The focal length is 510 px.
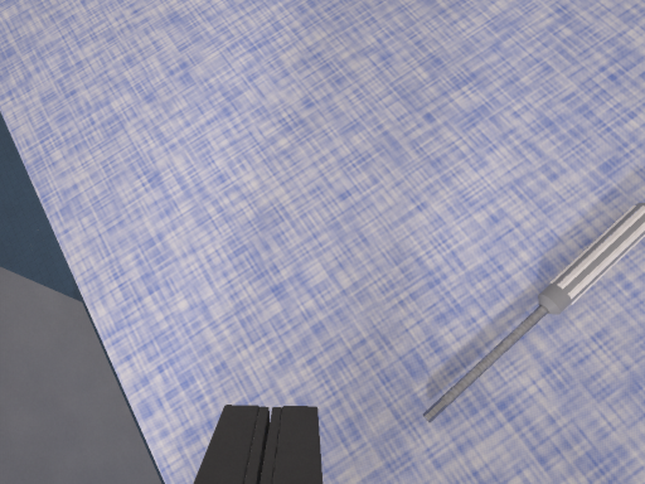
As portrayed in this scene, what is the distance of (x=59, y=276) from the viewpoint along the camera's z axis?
3.835ft

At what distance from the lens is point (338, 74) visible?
0.295 m

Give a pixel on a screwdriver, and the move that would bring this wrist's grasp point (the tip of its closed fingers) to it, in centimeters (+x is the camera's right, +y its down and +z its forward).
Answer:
(561, 293), offset (11.3, -2.2, 11.3)

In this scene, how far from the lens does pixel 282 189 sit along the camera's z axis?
0.273 meters

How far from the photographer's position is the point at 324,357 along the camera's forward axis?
23.8cm

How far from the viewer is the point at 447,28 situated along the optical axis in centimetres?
29.5

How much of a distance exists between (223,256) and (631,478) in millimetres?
202

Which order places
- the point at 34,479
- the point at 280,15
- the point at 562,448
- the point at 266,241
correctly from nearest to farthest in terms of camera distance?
the point at 562,448 → the point at 266,241 → the point at 280,15 → the point at 34,479

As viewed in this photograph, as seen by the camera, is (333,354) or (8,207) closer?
(333,354)

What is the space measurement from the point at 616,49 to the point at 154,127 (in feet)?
0.849

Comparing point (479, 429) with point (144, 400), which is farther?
point (144, 400)

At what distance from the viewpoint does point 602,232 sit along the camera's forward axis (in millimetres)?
239

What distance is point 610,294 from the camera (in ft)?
0.749

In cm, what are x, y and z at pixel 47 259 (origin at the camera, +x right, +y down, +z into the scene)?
(-63.7, 3.9, 119.1)

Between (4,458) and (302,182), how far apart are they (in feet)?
2.008

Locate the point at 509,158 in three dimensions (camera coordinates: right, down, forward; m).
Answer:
(0.094, -0.042, 0.260)

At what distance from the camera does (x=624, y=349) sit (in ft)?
0.720

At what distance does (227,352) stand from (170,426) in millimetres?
42
